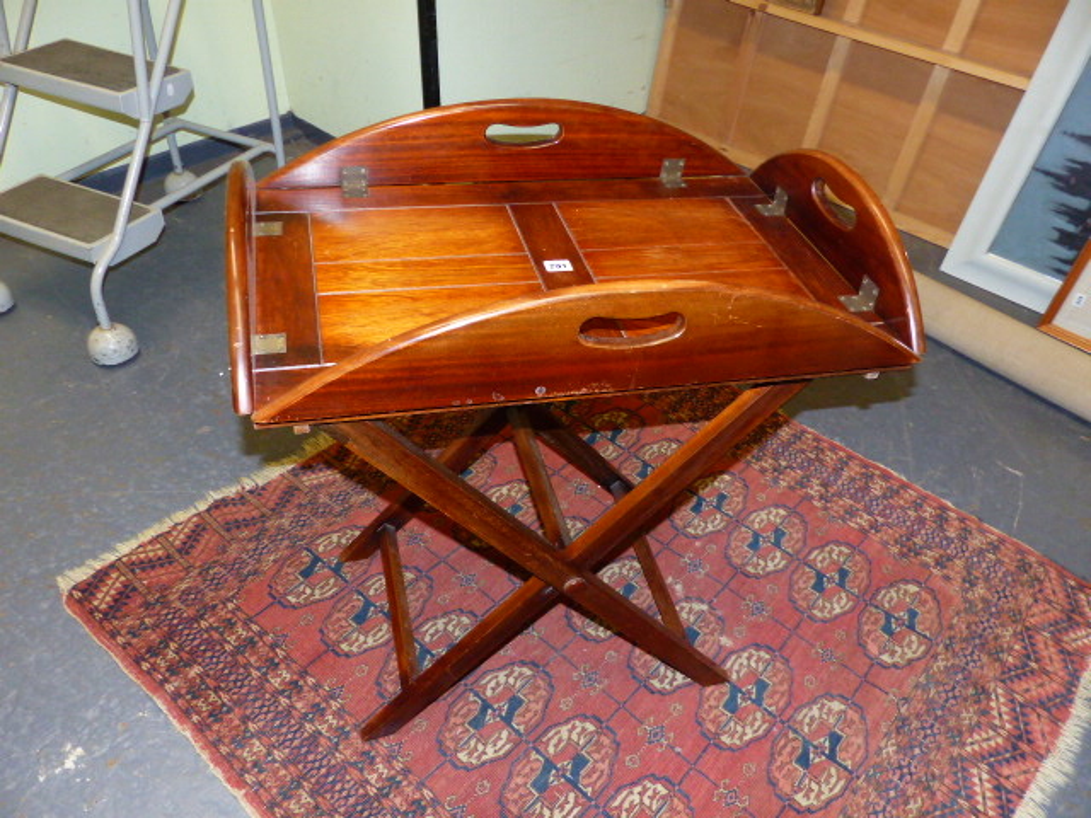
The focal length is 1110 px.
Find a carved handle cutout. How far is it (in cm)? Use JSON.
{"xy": [631, 331], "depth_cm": 112.5}
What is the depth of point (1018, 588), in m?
1.581
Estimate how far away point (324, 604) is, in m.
1.495
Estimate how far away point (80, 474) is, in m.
1.639
